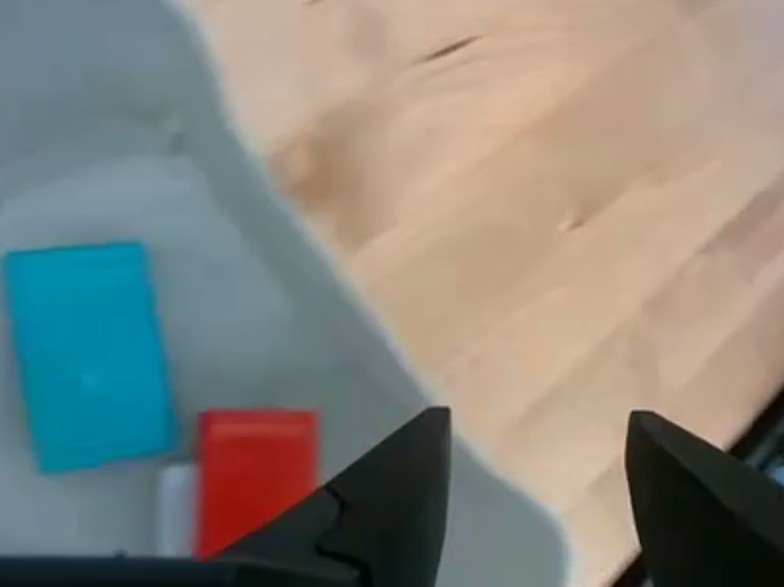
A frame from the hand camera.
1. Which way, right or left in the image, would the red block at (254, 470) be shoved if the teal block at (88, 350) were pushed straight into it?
right
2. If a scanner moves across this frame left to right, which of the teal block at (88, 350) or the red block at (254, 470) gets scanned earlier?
the teal block
